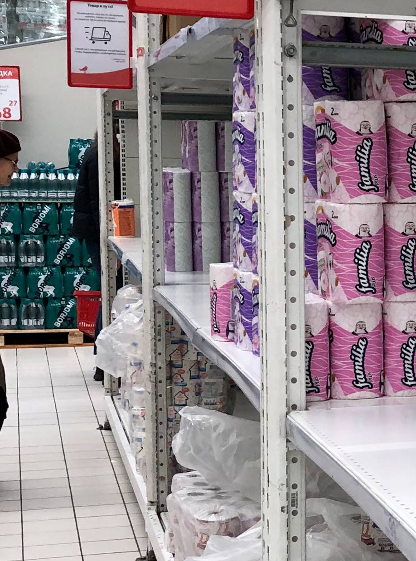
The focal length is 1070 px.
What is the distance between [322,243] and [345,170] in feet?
0.54

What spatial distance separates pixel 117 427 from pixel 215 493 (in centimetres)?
248

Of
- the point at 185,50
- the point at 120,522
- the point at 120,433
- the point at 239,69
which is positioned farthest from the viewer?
the point at 120,433

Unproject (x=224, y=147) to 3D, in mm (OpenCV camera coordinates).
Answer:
(62, -469, 3872)

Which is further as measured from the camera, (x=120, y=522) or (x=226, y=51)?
(x=120, y=522)

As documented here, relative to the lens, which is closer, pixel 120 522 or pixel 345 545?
pixel 345 545

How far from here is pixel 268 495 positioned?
79.2 inches

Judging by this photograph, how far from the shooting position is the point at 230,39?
3.08m

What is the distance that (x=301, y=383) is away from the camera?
6.66ft

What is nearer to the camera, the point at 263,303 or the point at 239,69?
the point at 263,303

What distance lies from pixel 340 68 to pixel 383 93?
0.16 meters

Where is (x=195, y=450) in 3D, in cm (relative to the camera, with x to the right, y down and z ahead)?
(-4, 52, 327)

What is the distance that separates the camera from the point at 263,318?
201cm

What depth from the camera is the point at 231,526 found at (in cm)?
294

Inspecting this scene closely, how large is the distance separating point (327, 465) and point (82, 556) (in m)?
2.64

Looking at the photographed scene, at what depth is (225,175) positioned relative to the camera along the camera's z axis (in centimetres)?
388

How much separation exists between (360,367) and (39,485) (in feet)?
11.0

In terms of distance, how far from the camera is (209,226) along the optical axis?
4.01 metres

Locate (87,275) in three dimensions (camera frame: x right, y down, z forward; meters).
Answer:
(-1.06, -0.03, 9.52)

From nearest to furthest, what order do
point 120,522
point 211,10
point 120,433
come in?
point 211,10
point 120,522
point 120,433

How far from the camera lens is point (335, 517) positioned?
2.29m

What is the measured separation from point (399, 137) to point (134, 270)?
240 cm

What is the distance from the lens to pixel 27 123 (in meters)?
11.0
